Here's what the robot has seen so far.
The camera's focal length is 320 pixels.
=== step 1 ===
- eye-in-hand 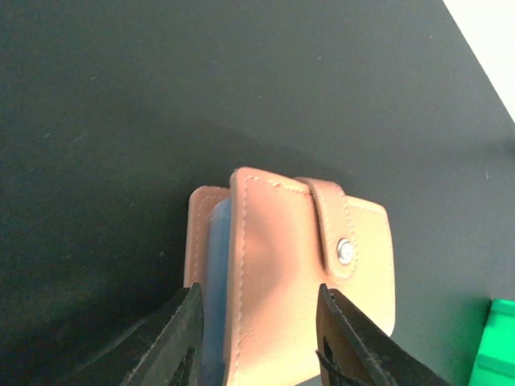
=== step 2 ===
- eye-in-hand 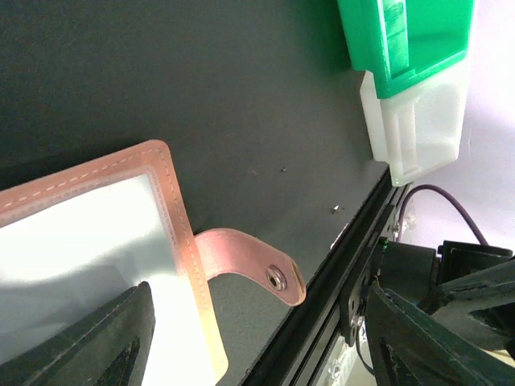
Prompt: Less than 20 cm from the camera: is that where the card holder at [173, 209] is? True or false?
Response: true

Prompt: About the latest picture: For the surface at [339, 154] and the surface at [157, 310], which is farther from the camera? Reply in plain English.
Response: The surface at [339, 154] is farther.

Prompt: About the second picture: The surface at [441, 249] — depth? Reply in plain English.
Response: Its depth is about 32.3 cm.

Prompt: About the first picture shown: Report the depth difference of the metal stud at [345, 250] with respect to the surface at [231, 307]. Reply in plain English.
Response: The metal stud at [345, 250] is 3.5 cm farther back.

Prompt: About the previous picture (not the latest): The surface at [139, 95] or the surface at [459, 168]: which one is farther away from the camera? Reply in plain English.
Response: The surface at [459, 168], I'd say.

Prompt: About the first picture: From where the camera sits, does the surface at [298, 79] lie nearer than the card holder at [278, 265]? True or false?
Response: false

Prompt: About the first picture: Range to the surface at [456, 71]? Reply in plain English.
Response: Estimated at 34.1 cm.

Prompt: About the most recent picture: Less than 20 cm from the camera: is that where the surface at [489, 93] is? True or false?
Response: false

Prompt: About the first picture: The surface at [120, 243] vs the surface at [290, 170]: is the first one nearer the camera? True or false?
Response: true

